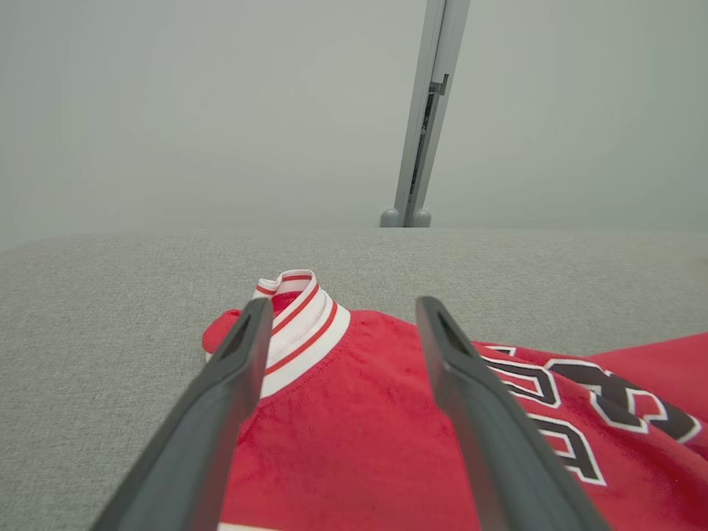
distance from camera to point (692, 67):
25.7 inches
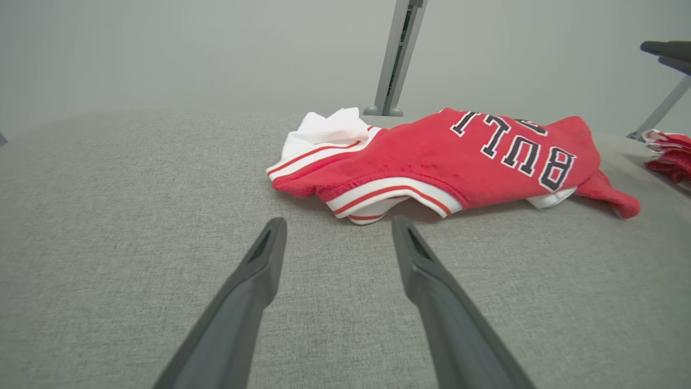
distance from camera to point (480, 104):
28.8 inches
